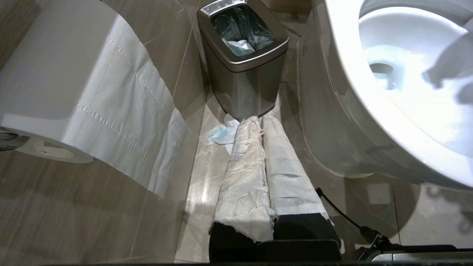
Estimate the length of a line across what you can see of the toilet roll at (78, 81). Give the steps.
True size ≈ 17.0 cm
Endpoints: (9, 59), (180, 114)
Apparent size = √((180 - 9)² + (114 - 59)²) = 180 px
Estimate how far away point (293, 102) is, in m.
0.859
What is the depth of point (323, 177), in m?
0.743
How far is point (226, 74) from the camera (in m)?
0.605
